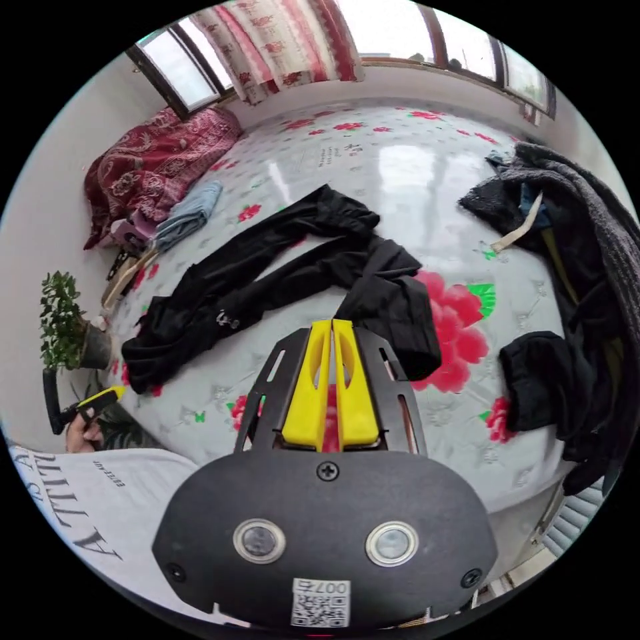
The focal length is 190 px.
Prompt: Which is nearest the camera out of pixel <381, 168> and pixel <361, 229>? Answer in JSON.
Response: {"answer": "pixel <361, 229>"}

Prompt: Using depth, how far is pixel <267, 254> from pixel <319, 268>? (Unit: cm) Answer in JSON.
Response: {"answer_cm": 12.9}

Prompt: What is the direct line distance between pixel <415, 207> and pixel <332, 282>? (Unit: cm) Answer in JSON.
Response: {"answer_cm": 27.3}

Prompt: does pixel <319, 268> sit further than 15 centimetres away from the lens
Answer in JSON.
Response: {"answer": true}

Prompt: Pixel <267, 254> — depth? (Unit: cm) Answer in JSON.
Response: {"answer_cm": 37.8}

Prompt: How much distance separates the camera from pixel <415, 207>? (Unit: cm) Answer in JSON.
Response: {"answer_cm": 34.4}

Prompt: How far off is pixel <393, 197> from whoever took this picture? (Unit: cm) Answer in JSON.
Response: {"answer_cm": 36.7}

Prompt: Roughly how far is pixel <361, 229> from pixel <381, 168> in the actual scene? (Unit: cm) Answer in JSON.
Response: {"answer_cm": 31.3}

